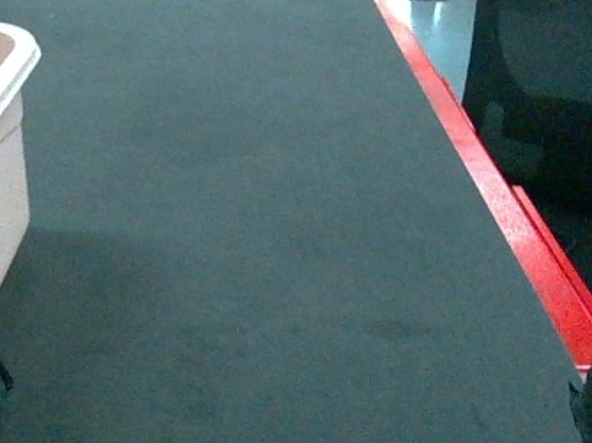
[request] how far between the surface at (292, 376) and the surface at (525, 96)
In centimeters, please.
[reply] ~107.1 centimetres
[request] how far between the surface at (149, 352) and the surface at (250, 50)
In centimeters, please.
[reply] ~57.6 centimetres
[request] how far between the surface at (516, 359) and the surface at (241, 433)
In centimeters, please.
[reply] ~17.2 centimetres
